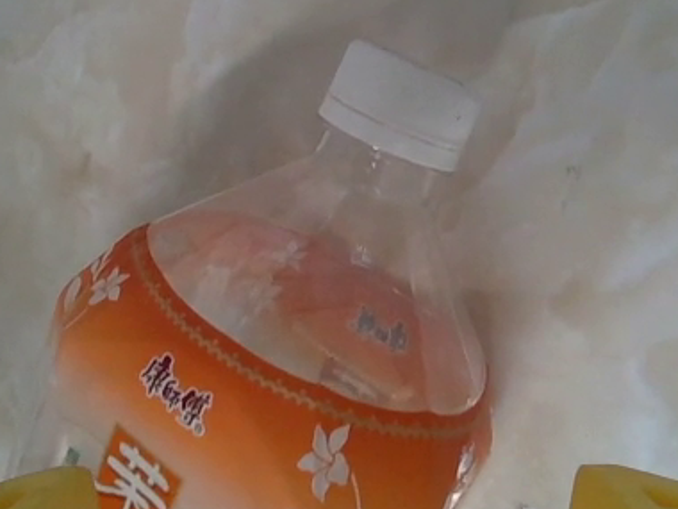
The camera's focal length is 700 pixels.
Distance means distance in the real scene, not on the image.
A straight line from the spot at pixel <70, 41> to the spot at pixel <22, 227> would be 7.3 cm long.
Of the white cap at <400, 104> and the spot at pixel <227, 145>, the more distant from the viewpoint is the spot at pixel <227, 145>.
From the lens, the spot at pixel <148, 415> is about 13.5 cm away.
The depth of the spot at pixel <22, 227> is 26.3 cm.
